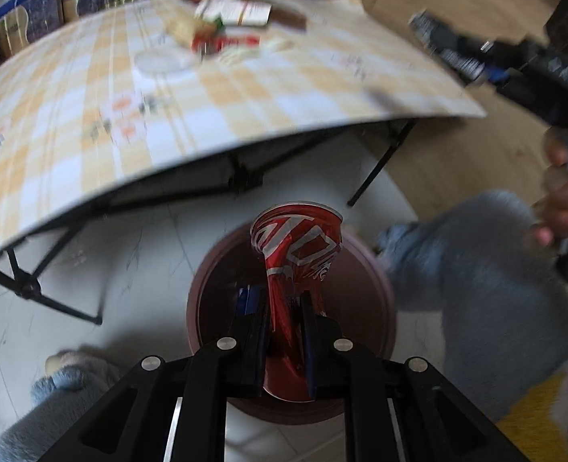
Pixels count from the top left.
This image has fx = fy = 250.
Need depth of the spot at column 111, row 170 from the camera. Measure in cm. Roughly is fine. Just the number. 12
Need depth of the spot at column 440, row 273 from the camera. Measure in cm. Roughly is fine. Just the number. 30
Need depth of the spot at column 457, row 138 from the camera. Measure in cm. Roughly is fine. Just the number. 59
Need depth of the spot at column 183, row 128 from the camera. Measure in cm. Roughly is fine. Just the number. 14
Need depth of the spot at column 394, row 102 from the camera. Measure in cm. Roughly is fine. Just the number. 24
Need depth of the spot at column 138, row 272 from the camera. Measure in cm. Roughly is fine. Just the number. 54
